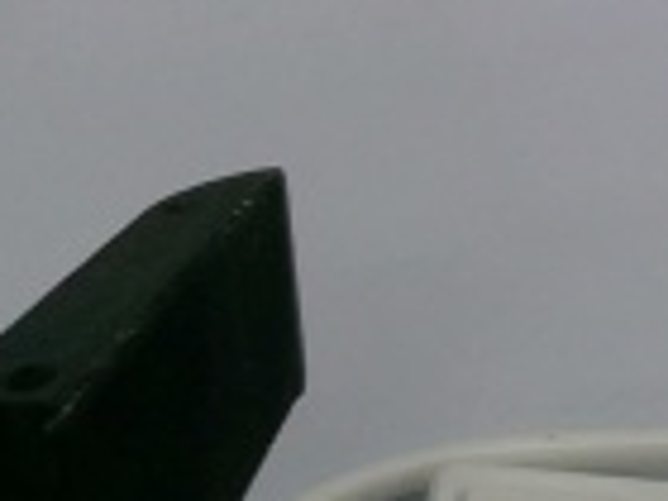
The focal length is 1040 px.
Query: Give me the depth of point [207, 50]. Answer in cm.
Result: Approximately 29.1 cm.
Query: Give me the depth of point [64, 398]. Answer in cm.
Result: Approximately 7.1 cm.
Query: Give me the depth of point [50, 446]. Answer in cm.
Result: Approximately 7.0 cm.
